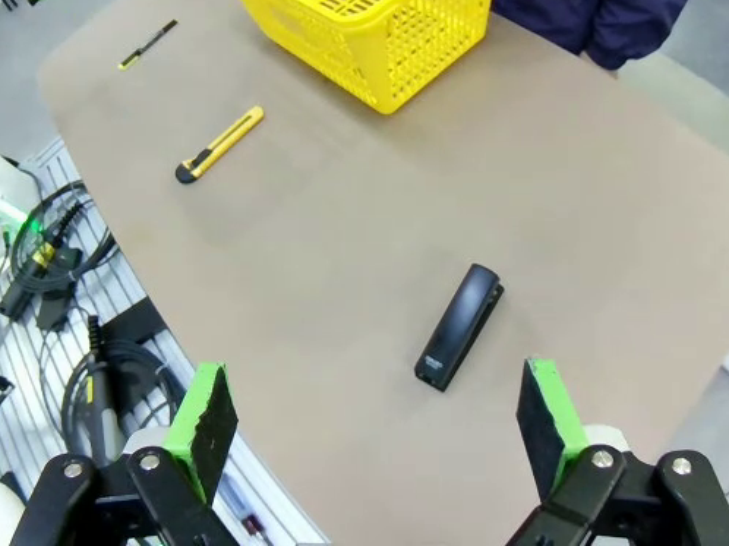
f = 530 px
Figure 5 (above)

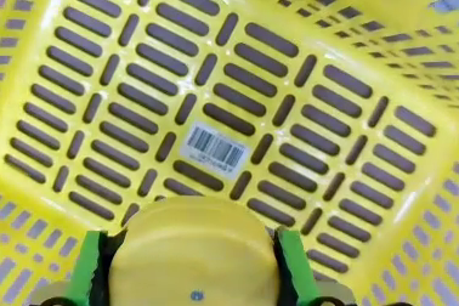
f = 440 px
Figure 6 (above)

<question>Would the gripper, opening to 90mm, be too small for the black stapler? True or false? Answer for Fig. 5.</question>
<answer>false</answer>
